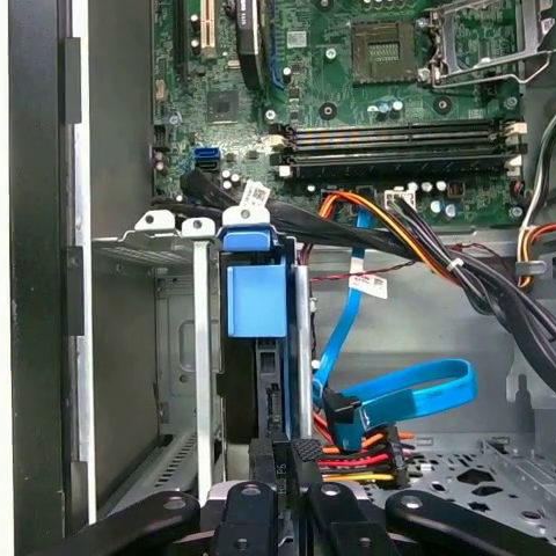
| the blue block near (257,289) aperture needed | 2.1 centimeters |
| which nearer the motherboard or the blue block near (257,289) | the blue block |
